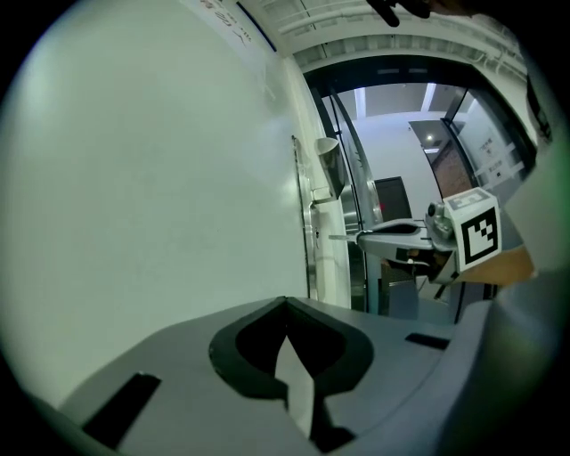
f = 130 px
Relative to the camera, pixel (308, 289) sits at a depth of 7.7 inches.
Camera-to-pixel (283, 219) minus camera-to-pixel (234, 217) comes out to 2.6 inches.
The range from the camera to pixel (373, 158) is 109.9 inches.
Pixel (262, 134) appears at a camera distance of 5.4 inches.
